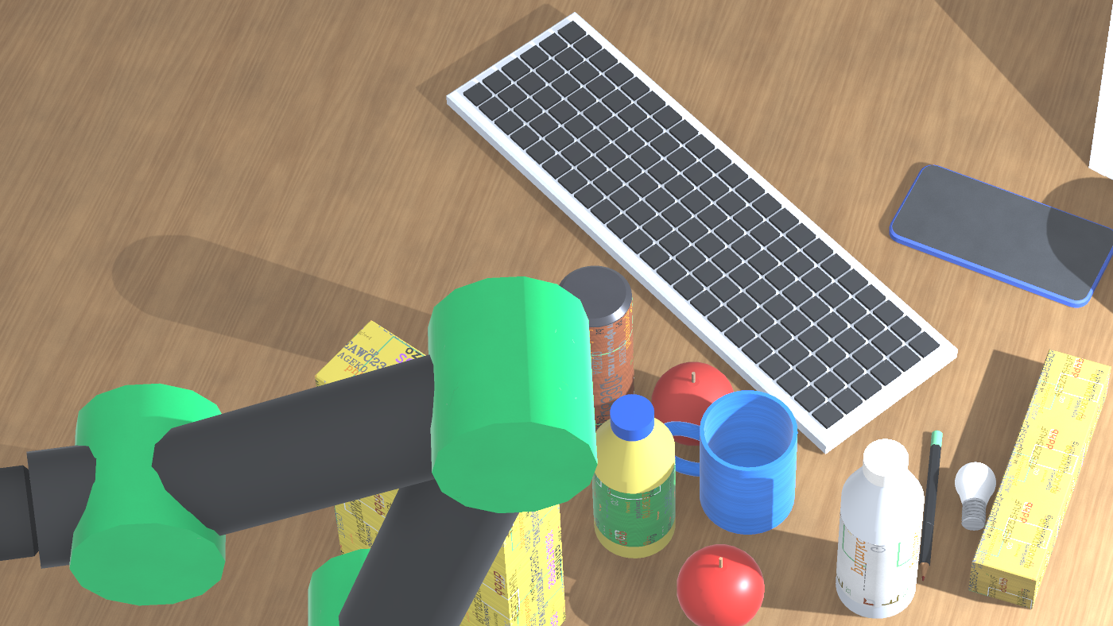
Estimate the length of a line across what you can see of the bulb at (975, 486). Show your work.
Actual size ≈ 4.8 cm
Edges: (975, 462), (975, 530)
Apparent size = 530 - 462 = 68 px
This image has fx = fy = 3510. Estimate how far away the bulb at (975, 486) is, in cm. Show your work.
Distance from the camera = focal length * actual size / apparent size = 3510 * 4.8 / 68 = 247.8 cm
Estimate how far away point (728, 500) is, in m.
2.451
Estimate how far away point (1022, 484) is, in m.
2.452
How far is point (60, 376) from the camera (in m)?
2.581
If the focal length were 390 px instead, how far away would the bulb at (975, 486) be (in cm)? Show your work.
Distance from the camera = focal length * actual size / apparent size = 390 * 4.8 / 68 = 27.5 cm
